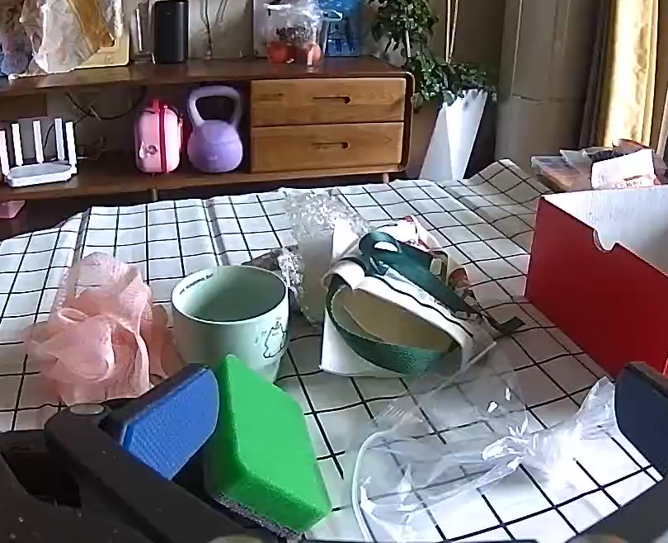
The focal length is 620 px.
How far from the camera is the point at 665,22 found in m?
1.701

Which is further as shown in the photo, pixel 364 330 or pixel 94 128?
pixel 94 128

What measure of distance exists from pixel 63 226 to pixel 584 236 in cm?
60.1

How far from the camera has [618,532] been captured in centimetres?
6.2

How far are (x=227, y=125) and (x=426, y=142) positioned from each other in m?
0.672

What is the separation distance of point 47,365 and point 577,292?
0.433m

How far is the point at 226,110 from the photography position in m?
1.877

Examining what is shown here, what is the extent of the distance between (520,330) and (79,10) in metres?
1.811

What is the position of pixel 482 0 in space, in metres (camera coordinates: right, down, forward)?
(0.511, -0.963, 2.005)

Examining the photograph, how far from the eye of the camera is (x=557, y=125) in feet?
6.567

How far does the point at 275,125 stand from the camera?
1.862 m

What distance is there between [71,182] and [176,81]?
0.477 metres

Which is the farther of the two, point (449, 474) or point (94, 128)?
point (94, 128)

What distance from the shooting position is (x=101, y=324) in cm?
40.3

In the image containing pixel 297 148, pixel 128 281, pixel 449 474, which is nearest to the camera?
pixel 449 474

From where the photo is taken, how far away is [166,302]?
22.95 inches

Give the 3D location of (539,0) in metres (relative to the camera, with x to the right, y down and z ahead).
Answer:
(0.675, -0.907, 1.847)

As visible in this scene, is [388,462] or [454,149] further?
[454,149]

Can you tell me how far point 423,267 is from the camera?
0.508 metres

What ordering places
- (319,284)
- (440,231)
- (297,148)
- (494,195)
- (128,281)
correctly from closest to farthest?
(128,281)
(319,284)
(440,231)
(494,195)
(297,148)

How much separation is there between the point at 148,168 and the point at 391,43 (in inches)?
36.92

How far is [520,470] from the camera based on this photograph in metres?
0.388

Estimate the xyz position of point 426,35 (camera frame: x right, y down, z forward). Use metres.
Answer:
(0.305, -0.801, 1.984)
